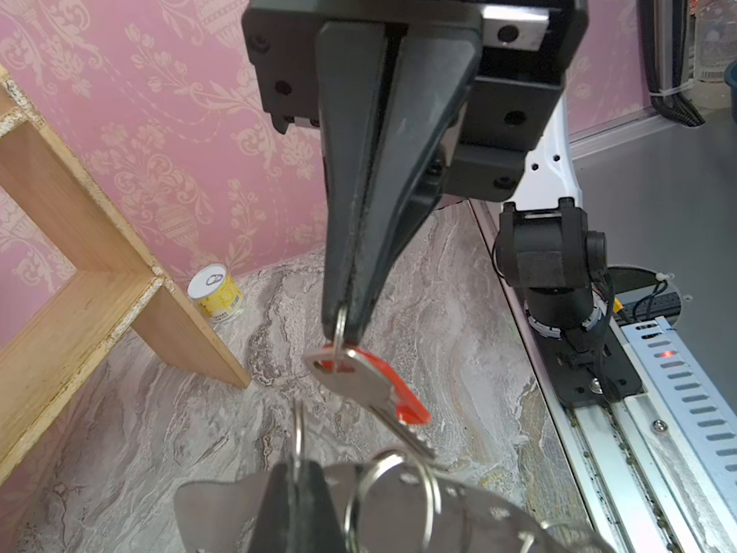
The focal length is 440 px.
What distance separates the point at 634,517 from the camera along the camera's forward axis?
40.2 cm

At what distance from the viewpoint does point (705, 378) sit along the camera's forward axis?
0.448 metres

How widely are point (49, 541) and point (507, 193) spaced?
71.1 cm

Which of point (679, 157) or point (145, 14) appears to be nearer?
point (145, 14)

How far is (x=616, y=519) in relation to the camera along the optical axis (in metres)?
0.407

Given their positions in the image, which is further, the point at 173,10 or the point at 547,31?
the point at 173,10

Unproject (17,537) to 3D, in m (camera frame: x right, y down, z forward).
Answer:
(-0.492, 0.342, 0.582)

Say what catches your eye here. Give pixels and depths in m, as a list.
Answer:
- keys [360, 381]: 0.119 m

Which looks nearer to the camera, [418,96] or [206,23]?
[418,96]

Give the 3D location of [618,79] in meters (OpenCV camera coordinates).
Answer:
(0.358, -0.272, 0.685)

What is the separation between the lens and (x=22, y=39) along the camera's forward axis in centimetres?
57.8

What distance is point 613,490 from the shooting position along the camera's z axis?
1.364ft

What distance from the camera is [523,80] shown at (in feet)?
0.470

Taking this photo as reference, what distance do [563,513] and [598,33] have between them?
1.869 feet

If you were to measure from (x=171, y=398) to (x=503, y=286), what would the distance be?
0.500 metres

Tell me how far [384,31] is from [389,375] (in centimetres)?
8.7

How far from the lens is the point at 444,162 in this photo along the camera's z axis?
0.496ft

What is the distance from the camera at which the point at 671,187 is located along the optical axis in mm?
600
